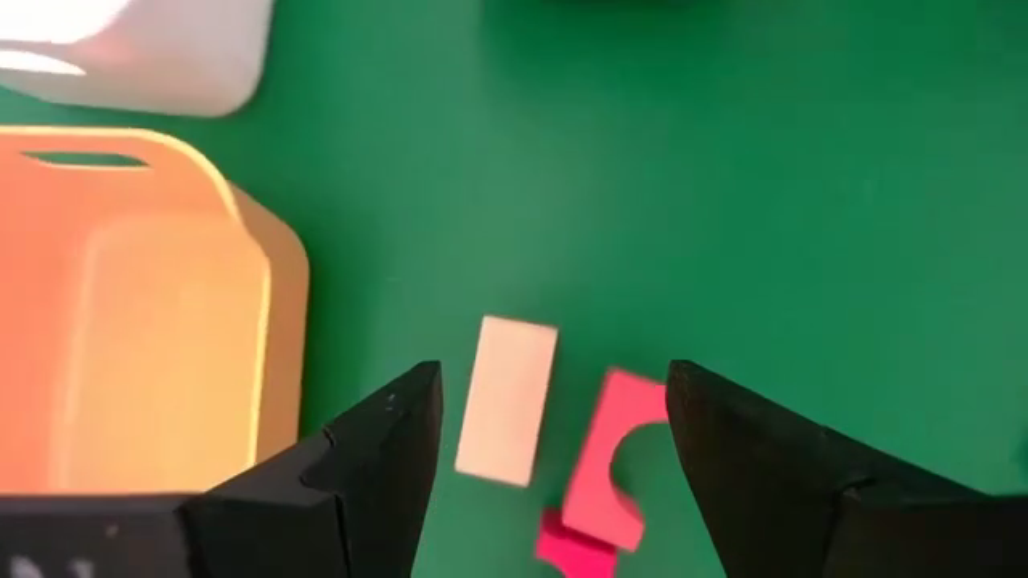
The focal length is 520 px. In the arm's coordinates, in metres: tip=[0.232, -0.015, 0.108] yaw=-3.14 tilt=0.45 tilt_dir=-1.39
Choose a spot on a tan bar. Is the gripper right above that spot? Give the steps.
Tan bar: at (506, 398)
Going straight down, the gripper lands at: (565, 363)
Offset right in the picture ≈ -0.024 m
Offset up in the picture ≈ -0.014 m
Picture right, in the arm's axes = (cos(yaw), sin(yaw)) = (cos(-3.14), sin(-3.14)) = (-1.000, -0.002)
Picture up, in the arm's axes = (-sin(yaw), cos(yaw)) = (0.002, -1.000)
Move = offset right * picture right + offset up * picture up = -0.024 * (-1.000, -0.002) + (-0.014) * (0.002, -1.000) = (0.024, 0.014) m
Target = tip + move = (0.232, -0.015) + (0.024, 0.014) = (0.256, -0.001) m
Distance to move = sqrt(0.024^2 + 0.014^2) = 0.028 m
Lined up (within 0.02 m)? 0.028 >= 0.02, so no
